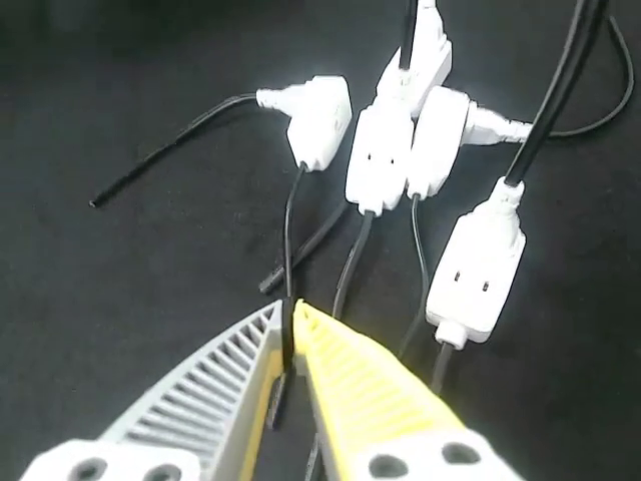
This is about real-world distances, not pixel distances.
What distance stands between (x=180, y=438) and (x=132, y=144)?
25.3 cm

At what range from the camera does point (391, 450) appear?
0.074 meters

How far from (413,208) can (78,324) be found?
178 millimetres

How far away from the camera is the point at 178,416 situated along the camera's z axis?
0.085 m

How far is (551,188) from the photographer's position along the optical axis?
227 mm

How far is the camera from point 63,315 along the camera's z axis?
0.778 ft

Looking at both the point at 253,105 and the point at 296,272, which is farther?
the point at 253,105

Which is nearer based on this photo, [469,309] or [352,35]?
[469,309]

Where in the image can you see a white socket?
(476, 272)

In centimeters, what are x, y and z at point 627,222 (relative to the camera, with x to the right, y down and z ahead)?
(14.7, -0.6, 21.1)

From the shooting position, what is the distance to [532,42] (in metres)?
0.283

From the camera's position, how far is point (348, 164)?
256 mm

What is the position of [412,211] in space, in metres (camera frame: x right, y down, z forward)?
(0.050, -0.011, 0.220)

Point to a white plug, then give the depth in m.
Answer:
(321, 120), 0.245 m

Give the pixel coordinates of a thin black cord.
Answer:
(288, 251)

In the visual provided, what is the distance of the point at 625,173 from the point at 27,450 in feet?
1.015

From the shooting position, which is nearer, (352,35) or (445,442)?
(445,442)

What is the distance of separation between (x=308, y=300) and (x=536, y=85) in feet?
0.596

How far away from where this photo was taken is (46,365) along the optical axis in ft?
0.734

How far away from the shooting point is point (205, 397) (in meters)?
0.090
